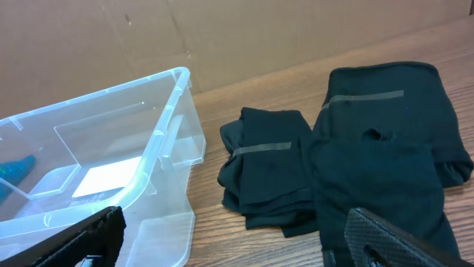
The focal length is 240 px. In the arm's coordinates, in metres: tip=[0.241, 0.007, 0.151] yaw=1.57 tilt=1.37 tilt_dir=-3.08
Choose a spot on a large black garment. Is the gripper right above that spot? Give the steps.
Large black garment: at (385, 163)
Spot straight below the gripper: below the picture
Gap right in the picture ~ 0.116 m
Gap up in the picture ~ 0.108 m
Picture right, in the arm's axes = (cos(yaw), sin(yaw)) = (cos(1.57), sin(1.57)) = (0.001, 1.000)
Picture up, in the arm's axes = (-sin(yaw), cos(yaw)) = (-1.000, 0.001)
Move = gap right * picture right + gap up * picture up = 0.116 * (0.001, 1.000) + 0.108 * (-1.000, 0.001) = (-0.108, 0.116) m
Target = tip + move = (0.241, 0.007) + (-0.108, 0.116) = (0.133, 0.123) m
Length of the move = sqrt((-0.108)**2 + 0.116**2) = 0.158 m
Lined up (within 0.02 m)? 0.158 >= 0.02, so no
